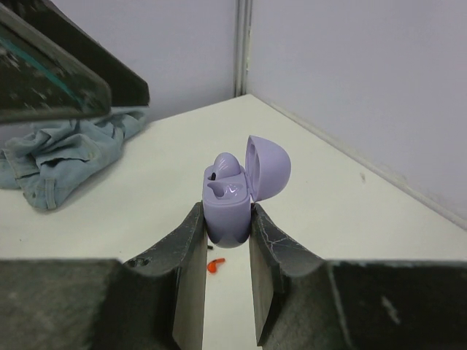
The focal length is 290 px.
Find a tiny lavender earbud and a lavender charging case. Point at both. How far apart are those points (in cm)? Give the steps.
Tiny lavender earbud: pixel (226, 167), depth ≈ 13.7 cm
Lavender charging case: pixel (265, 175), depth ≈ 11.7 cm
Difference across the image ≈ 1.7 cm
Depth difference = 13.7 - 11.7 = 2.0 cm
Distance = √(difference across the image² + depth difference²) = √(1.7² + 2.0²) = 2.6 cm
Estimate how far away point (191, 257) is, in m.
0.081
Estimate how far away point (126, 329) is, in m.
0.041
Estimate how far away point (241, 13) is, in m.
0.760
